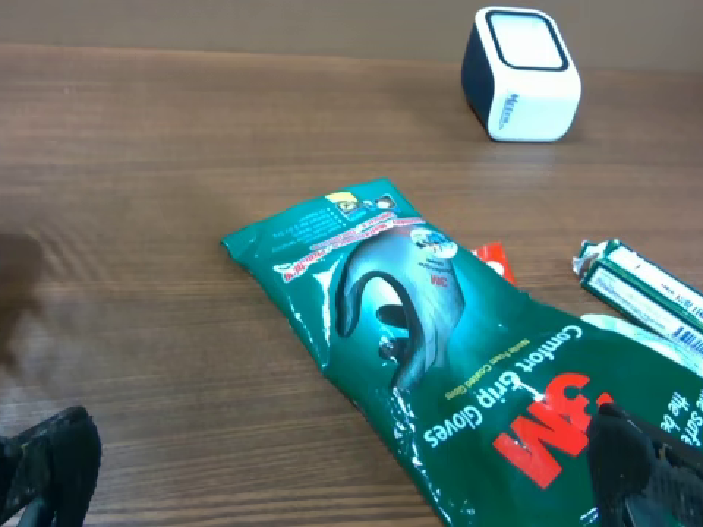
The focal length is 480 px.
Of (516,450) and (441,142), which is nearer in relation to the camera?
(516,450)

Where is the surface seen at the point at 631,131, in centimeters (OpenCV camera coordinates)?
(30.5, -14.4, 51.6)

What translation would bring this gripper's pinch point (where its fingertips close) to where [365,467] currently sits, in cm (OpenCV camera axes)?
(0.8, 6.4, 13.1)

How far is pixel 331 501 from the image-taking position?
214mm

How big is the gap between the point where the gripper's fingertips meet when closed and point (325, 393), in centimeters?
16.2

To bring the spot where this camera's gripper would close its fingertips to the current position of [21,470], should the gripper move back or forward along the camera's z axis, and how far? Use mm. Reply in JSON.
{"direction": "back", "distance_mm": 24}

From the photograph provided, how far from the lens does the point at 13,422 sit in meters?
0.222

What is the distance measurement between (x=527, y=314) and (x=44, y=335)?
0.888 feet

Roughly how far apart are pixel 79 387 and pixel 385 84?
0.434 meters

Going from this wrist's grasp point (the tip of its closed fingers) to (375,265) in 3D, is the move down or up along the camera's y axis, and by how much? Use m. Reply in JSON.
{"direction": "up", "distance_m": 0.033}

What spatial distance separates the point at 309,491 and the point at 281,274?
0.401 feet

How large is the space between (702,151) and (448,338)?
430 mm

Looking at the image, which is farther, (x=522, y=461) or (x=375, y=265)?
(x=375, y=265)

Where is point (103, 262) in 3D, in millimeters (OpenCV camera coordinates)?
(-159, 0, 302)

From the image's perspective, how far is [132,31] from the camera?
531 millimetres

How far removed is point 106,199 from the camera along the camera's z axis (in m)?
0.346

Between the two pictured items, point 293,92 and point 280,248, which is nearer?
point 280,248

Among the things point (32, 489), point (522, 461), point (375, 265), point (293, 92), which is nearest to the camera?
point (32, 489)

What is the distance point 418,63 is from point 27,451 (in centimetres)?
59.5

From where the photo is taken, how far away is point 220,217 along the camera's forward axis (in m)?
0.344

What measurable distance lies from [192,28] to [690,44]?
0.644 metres

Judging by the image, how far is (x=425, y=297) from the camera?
0.270 m

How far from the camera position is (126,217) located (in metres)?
0.335

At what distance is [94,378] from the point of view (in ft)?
0.799

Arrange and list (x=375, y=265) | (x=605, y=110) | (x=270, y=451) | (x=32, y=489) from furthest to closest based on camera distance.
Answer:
1. (x=605, y=110)
2. (x=375, y=265)
3. (x=270, y=451)
4. (x=32, y=489)

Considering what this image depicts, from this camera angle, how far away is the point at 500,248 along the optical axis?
0.334 meters

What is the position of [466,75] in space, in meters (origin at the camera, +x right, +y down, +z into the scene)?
(0.124, -0.203, 0.513)
